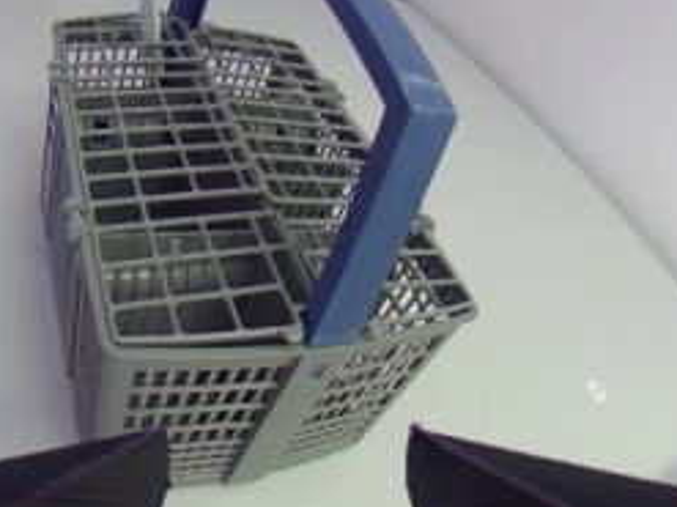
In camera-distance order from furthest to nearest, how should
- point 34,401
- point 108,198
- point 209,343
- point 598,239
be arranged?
1. point 598,239
2. point 34,401
3. point 108,198
4. point 209,343

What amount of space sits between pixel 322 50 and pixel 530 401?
451mm

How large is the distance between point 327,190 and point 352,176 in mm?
18

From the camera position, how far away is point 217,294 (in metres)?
0.198

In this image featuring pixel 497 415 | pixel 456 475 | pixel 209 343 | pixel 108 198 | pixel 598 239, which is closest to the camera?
pixel 456 475

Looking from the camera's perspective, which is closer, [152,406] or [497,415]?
[152,406]

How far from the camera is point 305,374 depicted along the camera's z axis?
21.4cm

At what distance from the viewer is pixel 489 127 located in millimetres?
696

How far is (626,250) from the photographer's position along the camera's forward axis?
2.031 ft

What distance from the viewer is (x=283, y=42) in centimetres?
36.0

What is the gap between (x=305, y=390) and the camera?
0.735 ft

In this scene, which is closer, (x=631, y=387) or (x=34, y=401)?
(x=34, y=401)

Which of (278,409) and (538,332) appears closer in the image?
(278,409)

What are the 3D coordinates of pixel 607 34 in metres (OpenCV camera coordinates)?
(0.327, -0.266, 0.674)

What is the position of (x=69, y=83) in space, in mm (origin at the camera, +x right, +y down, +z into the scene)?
(-121, -79, 258)

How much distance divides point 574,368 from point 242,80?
31.7cm

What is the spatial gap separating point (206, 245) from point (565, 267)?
0.412 m

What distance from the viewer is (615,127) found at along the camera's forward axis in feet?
2.256

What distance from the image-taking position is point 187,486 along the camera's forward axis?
27.0 cm

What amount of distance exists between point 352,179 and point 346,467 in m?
0.148

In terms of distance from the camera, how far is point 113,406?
19.6 centimetres

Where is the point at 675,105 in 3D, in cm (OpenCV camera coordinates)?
(38.1, -16.9, 61.7)

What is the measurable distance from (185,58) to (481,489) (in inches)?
10.82
